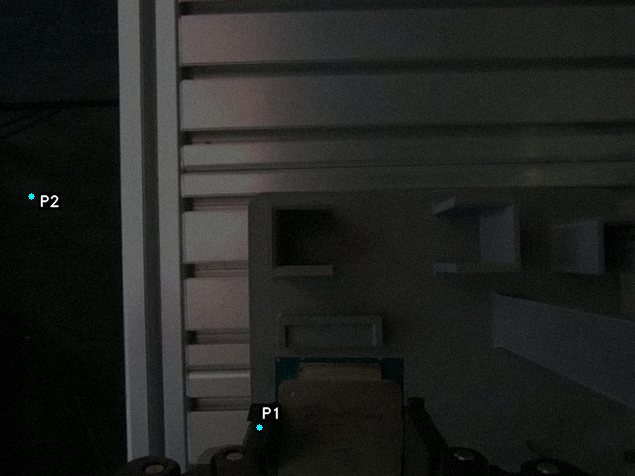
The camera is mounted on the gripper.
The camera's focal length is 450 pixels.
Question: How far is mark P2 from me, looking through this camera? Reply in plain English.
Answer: Around 43.9 inches.

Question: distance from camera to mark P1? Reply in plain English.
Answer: It's about 5.4 inches away.

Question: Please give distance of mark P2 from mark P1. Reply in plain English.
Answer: I get 48.0 inches.

